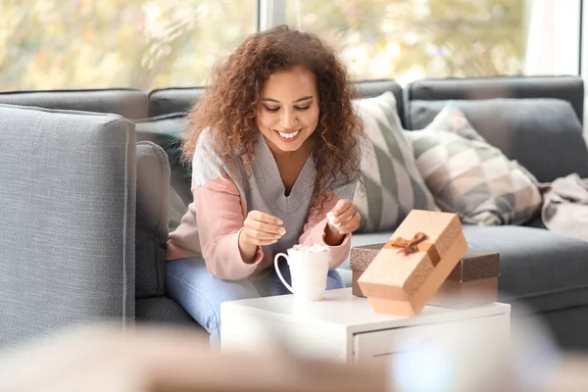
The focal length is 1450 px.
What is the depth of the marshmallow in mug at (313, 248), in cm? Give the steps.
Opposite edges: (291, 248), (329, 248)
Real size ≈ 7.9 cm
Size in the image = 329 - 291 = 38 px
Distance = focal length * real size / size in the image = 1450 * 7.9 / 38 = 301.4 cm
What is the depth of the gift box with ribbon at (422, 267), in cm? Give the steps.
Opposite edges: (455, 213), (377, 313)
Real size ≈ 24.0 cm
Size in the image = sqrt((455 - 377)^2 + (313 - 213)^2) = 127 px
Distance = focal length * real size / size in the image = 1450 * 24.0 / 127 = 274.0 cm
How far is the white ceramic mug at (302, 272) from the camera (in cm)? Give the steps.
Opposite edges: (301, 244), (301, 301)
Real size ≈ 11.5 cm
Size in the image = 301 - 244 = 57 px
Distance = focal length * real size / size in the image = 1450 * 11.5 / 57 = 292.5 cm
